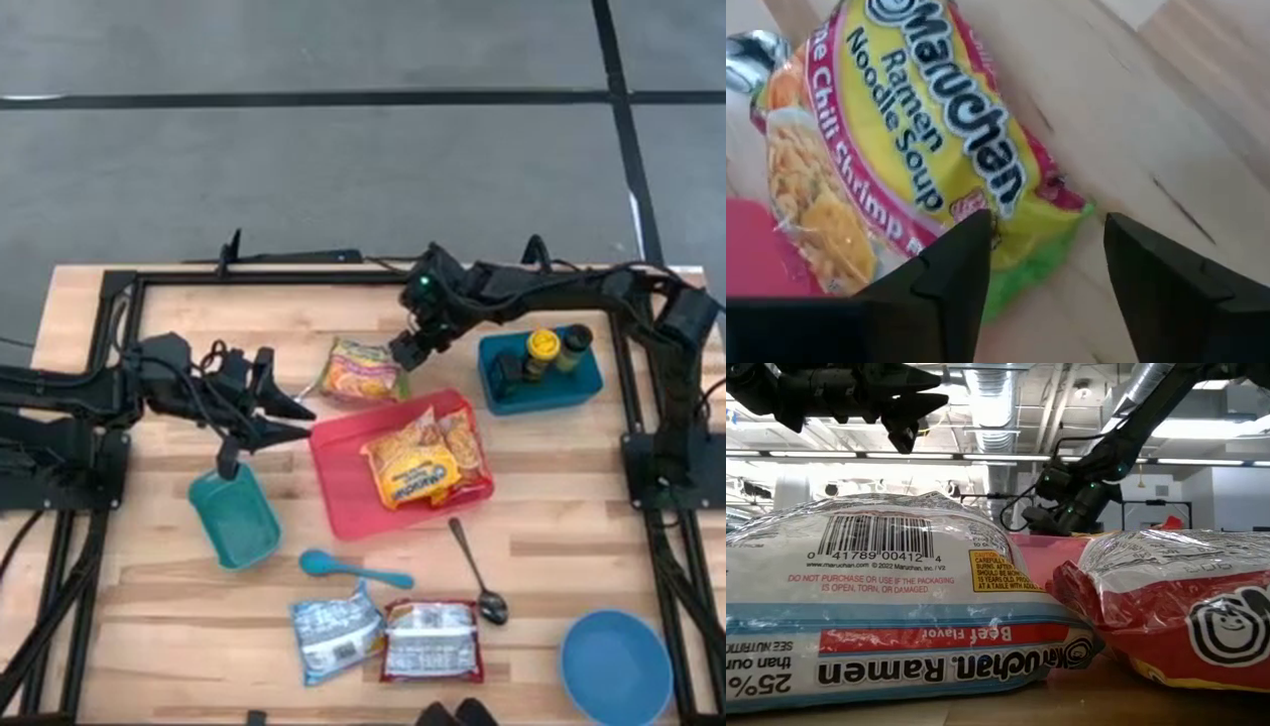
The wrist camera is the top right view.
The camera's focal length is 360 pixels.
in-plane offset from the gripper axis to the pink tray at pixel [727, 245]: 15.3cm left, then 4.4cm down
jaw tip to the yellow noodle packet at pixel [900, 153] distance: 5.4cm
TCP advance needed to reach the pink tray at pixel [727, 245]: 5.5cm
